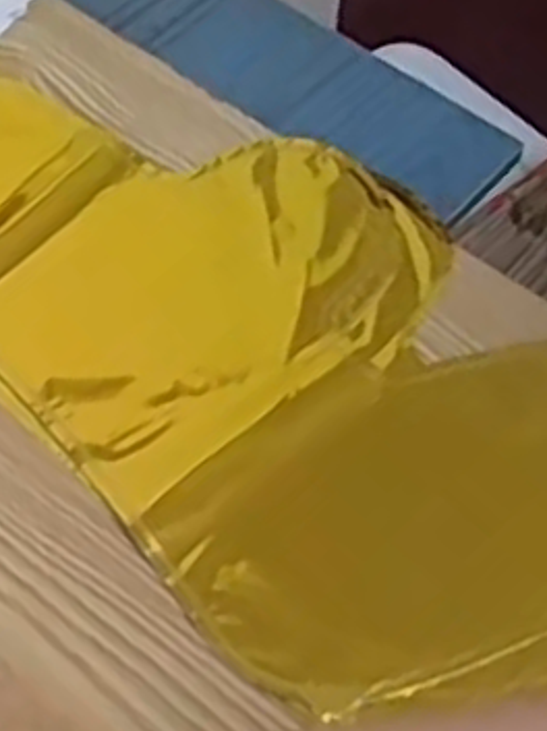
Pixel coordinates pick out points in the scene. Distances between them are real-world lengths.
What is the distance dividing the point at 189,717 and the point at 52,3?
1.286 feet

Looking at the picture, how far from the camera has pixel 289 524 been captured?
0.501 meters

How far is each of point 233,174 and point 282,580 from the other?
204 mm

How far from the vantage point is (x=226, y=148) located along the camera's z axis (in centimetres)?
62.7

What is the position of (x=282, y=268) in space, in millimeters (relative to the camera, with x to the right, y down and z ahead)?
(4, -43, 578)

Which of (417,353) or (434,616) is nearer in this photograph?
(434,616)

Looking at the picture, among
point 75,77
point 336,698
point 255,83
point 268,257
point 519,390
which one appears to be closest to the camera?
point 336,698

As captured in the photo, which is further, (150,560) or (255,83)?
(255,83)

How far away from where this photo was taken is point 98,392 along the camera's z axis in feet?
1.757

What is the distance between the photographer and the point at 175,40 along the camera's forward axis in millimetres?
740

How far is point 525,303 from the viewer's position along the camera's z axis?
0.581 m

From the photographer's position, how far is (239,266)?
58.0cm

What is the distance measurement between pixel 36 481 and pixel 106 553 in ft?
0.139

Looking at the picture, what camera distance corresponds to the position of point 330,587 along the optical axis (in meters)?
0.498

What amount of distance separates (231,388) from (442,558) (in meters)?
0.111

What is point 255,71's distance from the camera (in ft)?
2.410

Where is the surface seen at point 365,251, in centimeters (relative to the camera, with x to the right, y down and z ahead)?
(4.2, -5.2, 59.4)

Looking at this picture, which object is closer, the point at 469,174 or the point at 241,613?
the point at 241,613

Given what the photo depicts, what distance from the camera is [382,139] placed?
720mm

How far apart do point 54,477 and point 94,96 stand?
21.4 cm

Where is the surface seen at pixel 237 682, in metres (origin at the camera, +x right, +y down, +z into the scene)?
(-0.013, 0.111, 0.472)

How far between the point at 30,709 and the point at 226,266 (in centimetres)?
21.1

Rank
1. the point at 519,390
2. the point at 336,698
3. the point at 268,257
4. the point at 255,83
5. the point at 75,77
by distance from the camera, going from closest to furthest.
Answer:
1. the point at 336,698
2. the point at 519,390
3. the point at 268,257
4. the point at 75,77
5. the point at 255,83
